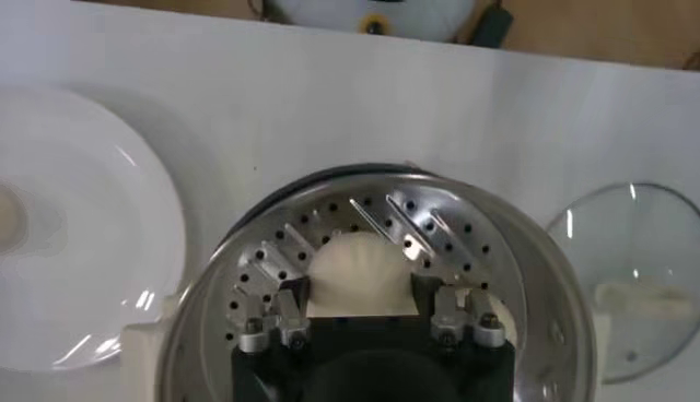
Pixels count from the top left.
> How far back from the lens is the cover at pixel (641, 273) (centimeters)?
Approximately 49.8 centimeters.
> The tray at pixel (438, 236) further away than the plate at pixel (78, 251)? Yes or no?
No.
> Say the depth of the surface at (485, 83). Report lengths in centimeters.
Approximately 43.0 centimeters.
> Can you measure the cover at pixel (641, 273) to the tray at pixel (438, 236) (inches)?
Approximately 15.4 inches.
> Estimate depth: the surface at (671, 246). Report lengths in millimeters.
Approximately 498 millimeters.
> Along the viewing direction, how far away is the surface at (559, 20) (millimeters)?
Approximately 1145 millimeters.
